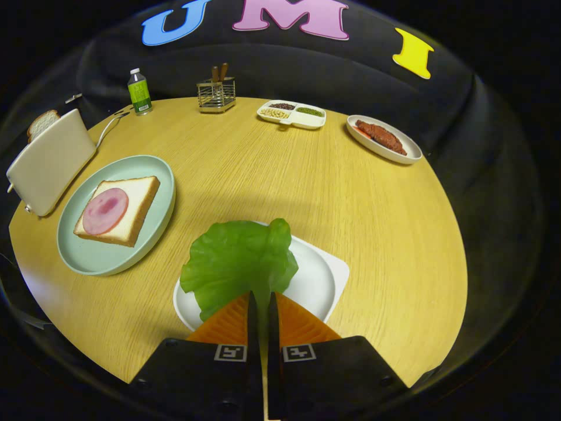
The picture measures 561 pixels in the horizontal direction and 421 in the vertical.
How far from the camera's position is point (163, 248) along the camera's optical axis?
0.186 meters

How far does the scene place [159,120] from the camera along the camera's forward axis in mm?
394

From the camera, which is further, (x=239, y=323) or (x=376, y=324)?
(x=376, y=324)

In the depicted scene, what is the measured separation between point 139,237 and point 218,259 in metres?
0.112

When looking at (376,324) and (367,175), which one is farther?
(367,175)

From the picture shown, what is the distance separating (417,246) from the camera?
0.227 meters

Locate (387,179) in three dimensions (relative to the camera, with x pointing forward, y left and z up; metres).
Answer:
(0.310, -0.198, 0.066)

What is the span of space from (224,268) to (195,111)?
50.4 cm

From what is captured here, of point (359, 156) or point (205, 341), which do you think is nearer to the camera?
point (205, 341)

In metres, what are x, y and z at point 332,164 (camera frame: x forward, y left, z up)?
(0.314, -0.091, 0.091)

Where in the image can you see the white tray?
(322, 280)

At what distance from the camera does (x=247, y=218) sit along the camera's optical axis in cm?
22.6

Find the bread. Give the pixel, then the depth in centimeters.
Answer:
[134,220], 17.6 centimeters

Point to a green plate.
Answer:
[91, 259]

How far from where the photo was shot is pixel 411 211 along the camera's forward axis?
0.269m

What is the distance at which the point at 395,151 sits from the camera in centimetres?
34.8

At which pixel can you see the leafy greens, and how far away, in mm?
[236, 263], 159 mm

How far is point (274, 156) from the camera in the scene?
1.022 ft

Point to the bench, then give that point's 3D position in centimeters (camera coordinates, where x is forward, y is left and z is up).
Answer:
[266, 169], at (28.7, 2.1, 7.2)

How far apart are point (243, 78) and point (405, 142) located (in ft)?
1.796

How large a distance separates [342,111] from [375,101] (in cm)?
13.5

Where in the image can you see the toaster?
(49, 164)

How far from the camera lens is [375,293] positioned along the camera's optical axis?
0.593ft
